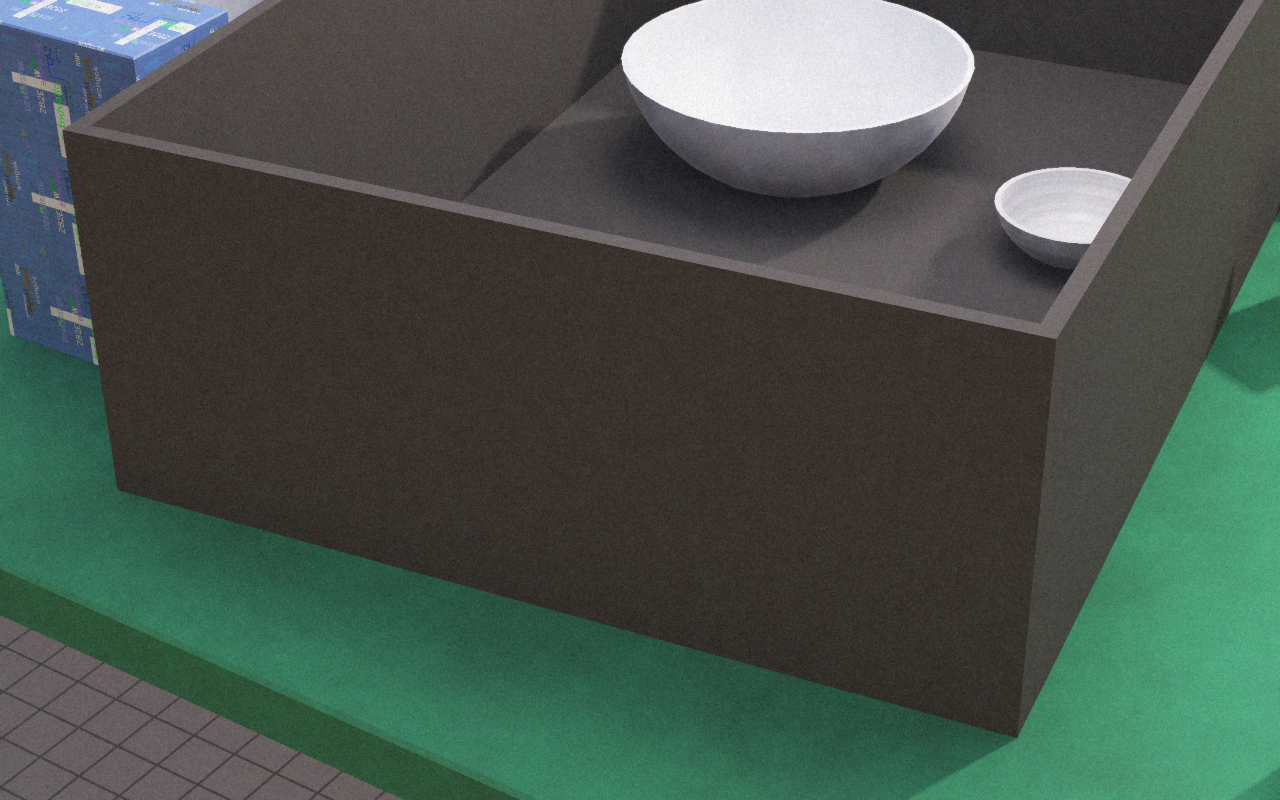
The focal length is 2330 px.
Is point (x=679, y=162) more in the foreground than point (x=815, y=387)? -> No.
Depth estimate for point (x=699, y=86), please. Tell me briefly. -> The z-distance from the camera to point (x=699, y=86) is 50.7 in.
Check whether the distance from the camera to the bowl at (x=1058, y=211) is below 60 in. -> Yes.
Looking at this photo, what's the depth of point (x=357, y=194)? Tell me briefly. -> The distance from the camera to point (x=357, y=194) is 34.0 in.
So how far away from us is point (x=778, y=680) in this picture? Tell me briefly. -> Seen from the camera, point (x=778, y=680) lies at a depth of 34.9 in.
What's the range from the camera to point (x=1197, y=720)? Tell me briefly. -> Looking through the camera, point (x=1197, y=720) is about 34.0 in away.
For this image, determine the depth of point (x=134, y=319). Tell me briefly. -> Point (x=134, y=319) is at a depth of 37.3 in.
